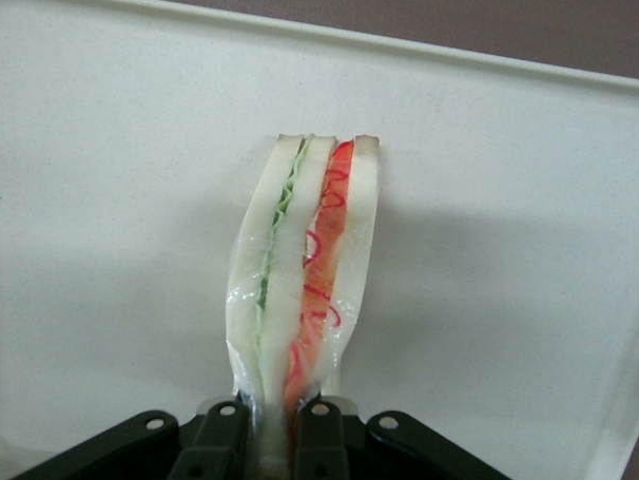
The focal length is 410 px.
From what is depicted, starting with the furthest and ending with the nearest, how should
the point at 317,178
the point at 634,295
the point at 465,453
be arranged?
the point at 634,295
the point at 317,178
the point at 465,453

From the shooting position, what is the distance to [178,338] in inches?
8.65

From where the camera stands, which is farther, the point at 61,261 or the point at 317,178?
the point at 61,261

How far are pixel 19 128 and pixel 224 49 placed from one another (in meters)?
0.105

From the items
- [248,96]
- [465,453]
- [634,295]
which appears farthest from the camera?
[634,295]

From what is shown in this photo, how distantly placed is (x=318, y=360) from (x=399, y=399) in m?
0.118

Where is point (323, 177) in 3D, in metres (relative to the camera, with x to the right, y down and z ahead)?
(0.002, -0.026, 0.170)

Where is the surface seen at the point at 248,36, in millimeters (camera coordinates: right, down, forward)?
(-32, -92, 186)

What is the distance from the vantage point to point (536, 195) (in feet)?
0.659

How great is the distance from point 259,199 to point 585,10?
167 millimetres

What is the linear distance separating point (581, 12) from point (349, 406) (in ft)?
0.642

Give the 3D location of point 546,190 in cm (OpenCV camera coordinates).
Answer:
(11.1, -2.4, 20.0)

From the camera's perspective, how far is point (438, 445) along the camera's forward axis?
0.327 ft

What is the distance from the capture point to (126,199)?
20.2cm

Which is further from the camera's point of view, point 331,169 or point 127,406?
point 127,406

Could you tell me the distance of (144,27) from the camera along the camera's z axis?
0.606 ft

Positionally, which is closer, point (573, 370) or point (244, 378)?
point (244, 378)

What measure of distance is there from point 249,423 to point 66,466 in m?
0.046

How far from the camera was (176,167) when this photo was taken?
19.9 centimetres

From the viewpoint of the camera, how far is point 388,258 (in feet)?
0.683

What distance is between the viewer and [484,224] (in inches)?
8.04

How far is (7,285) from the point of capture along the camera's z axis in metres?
0.212

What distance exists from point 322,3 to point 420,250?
0.124 meters
